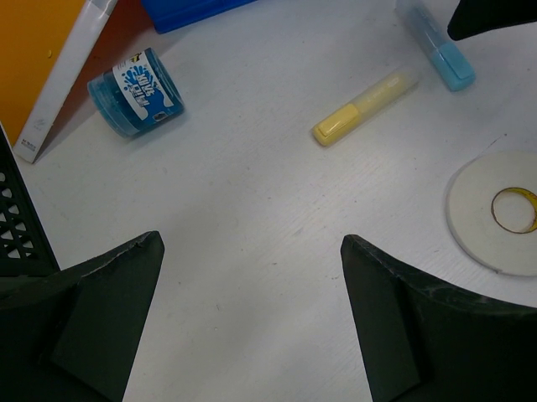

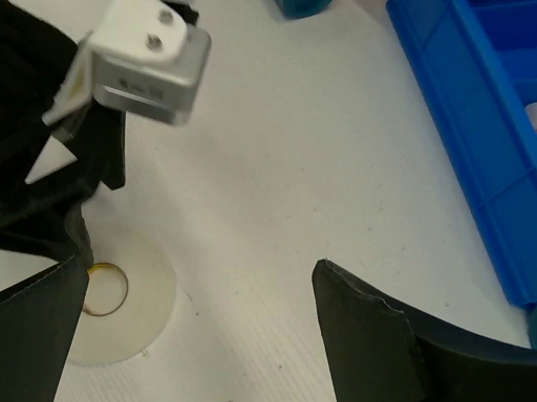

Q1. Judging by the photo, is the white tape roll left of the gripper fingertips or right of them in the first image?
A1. right

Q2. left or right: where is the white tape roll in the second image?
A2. left

